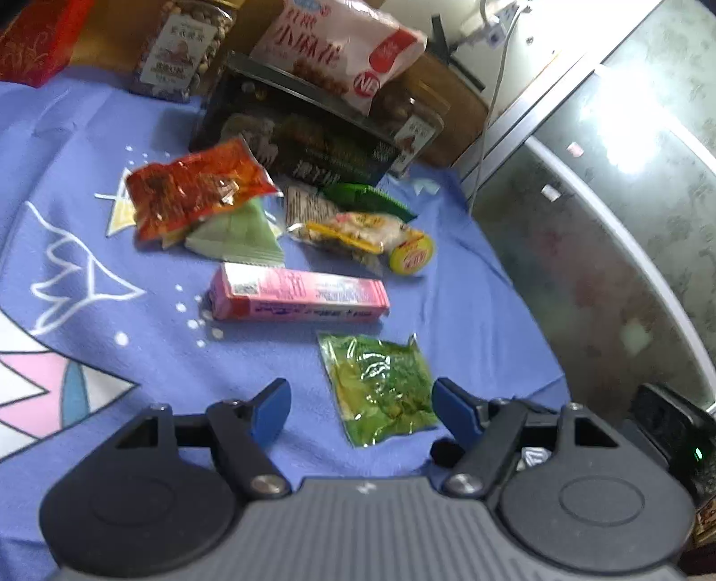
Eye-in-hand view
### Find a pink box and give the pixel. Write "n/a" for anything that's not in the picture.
column 298, row 293

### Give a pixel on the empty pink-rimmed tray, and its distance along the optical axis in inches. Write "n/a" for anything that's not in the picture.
n/a

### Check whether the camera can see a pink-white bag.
yep

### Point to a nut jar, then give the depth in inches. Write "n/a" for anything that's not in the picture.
column 179, row 49, 9.4 inches

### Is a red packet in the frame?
yep

